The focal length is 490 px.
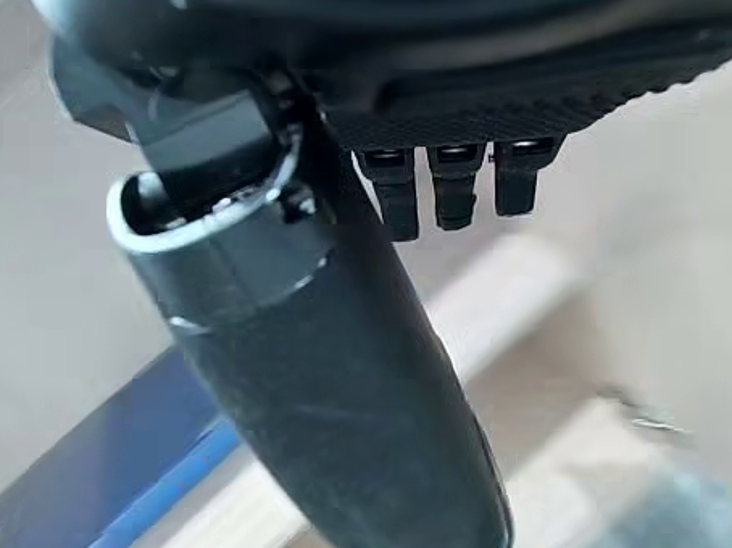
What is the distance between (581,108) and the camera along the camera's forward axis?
0.068 meters

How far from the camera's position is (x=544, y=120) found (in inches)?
2.80

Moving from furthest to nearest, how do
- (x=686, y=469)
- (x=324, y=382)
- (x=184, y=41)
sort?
(x=686, y=469), (x=324, y=382), (x=184, y=41)

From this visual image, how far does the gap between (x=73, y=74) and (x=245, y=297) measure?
1.43 inches

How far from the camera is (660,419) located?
435 millimetres

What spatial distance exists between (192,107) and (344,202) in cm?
2.4

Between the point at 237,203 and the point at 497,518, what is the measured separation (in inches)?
3.47

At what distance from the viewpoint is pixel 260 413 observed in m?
0.077

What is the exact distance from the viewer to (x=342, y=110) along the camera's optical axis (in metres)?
0.067

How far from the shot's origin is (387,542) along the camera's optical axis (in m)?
0.095

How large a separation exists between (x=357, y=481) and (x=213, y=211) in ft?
0.172

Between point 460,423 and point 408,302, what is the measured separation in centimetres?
2.8

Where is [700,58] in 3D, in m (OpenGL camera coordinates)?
(0.041, 0.026, -0.057)

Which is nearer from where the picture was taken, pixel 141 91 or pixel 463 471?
pixel 141 91

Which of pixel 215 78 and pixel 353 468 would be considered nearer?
pixel 215 78

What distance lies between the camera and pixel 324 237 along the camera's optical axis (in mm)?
67

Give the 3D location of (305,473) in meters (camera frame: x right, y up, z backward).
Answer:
(-0.010, -0.034, -0.084)

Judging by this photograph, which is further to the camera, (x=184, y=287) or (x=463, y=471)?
(x=463, y=471)

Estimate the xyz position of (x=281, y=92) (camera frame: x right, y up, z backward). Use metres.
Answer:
(-0.011, 0.023, -0.063)

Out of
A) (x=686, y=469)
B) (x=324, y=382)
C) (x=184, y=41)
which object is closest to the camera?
(x=184, y=41)

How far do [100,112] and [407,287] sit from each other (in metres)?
0.052

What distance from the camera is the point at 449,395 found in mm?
90

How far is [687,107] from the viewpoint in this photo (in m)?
0.203
